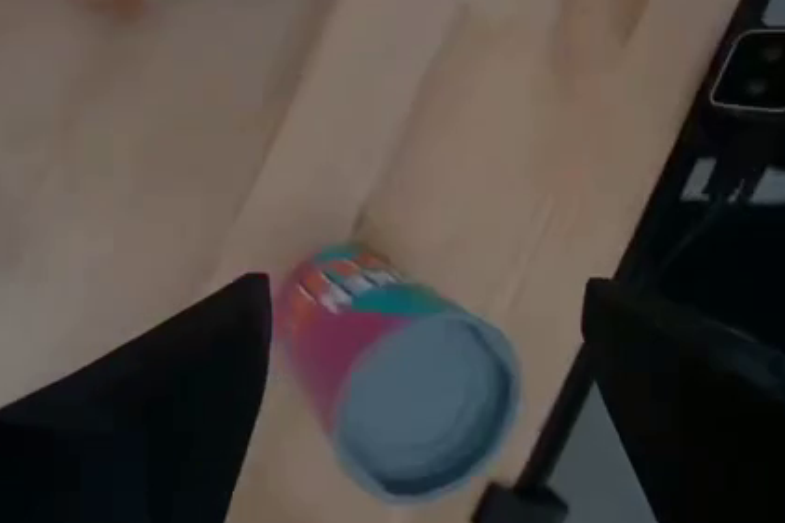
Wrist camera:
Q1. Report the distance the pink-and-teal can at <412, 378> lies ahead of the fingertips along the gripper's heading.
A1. 6.0 centimeters

